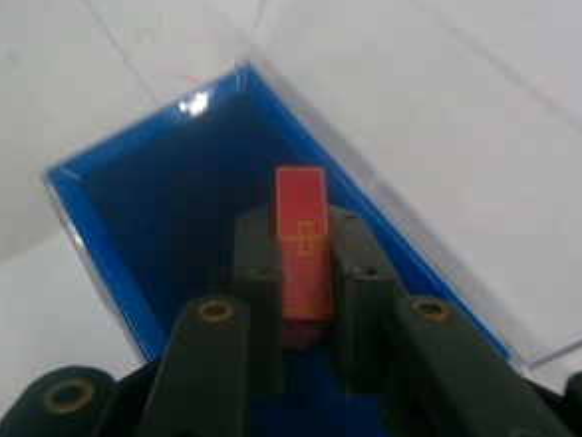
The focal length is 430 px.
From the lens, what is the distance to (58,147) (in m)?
0.164

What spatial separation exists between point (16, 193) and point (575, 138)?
8.42 inches

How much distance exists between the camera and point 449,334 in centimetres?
6.6

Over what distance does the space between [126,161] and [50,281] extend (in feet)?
0.157

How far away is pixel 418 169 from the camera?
0.165 m

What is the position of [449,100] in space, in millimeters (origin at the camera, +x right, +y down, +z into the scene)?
(64, -48, 180)

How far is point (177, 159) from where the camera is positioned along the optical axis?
0.474ft

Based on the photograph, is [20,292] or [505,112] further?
[505,112]

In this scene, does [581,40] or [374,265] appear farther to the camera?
[581,40]

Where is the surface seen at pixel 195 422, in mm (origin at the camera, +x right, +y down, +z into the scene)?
(-11, 23, 49)

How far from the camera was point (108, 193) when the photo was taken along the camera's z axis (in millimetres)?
138

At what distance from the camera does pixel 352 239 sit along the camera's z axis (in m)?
0.090

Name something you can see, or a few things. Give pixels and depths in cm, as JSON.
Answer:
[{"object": "box", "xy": [175, 193], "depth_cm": 13.9}, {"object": "thin red block", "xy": [302, 241], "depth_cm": 9.1}]

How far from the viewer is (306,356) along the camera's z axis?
10.8cm

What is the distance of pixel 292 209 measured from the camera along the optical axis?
9.4cm

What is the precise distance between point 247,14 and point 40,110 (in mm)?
100

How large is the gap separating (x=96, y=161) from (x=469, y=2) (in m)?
0.179

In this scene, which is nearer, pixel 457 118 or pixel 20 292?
pixel 20 292
